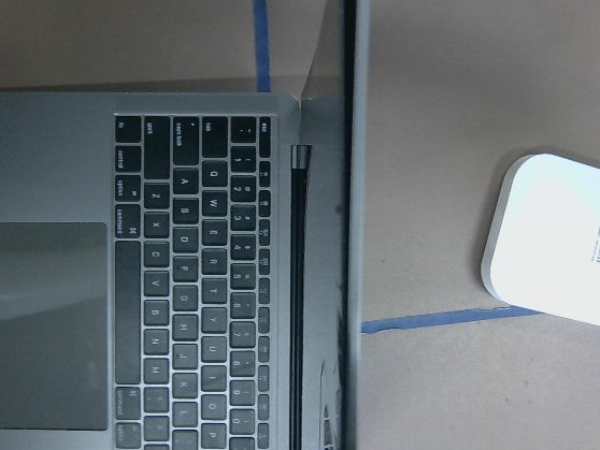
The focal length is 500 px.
Q: Could you estimate how far the spot at pixel x=6, y=295 is from the camera? A rough figure will do.
A: 13 inches or so.
Q: Tell me which of the spot at pixel x=338, y=448 and the spot at pixel x=590, y=39 is more distant from the lens.
A: The more distant is the spot at pixel x=590, y=39.
Q: Give me the depth of the spot at pixel x=426, y=133. A rough figure will do.
A: I'd say 15 inches.
